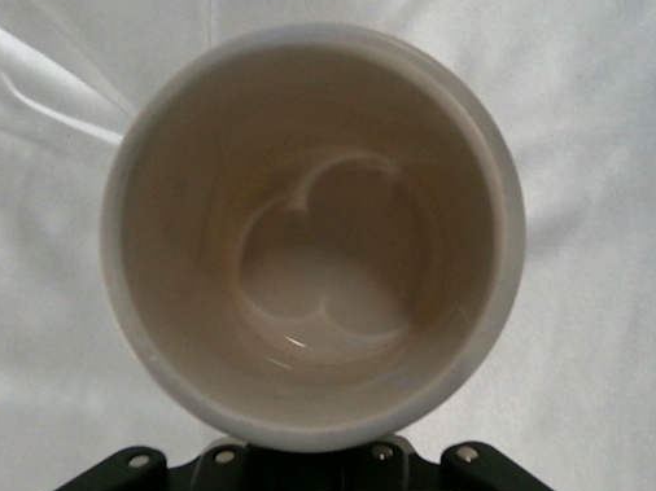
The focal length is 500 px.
Guess how far the point at [468, 205] is from the lens. Use centimetres. Answer: Its depth is about 16 cm.
depth from camera for the point at [240, 55]
Use centimetres. Answer: It's 13 cm away.
Now find how far the point at [644, 376] is from the point at [130, 398]. Use centimetres. Answer: I get 26 cm.
What is the Euclidean distance between the point at [314, 147] and the point at [654, 289] (centimetres)? Answer: Just about 19 cm.
Does the point at [130, 398] or the point at [314, 147] sit farther from the camera? Answer: The point at [130, 398] is the more distant one.
I'm wondering how far the point at [468, 205] is from the point at [240, 55]. Use centimetres. Answer: ~9 cm
What's the depth to the point at [654, 289] (centimetres)? Answer: The camera is 24 cm from the point at [654, 289].
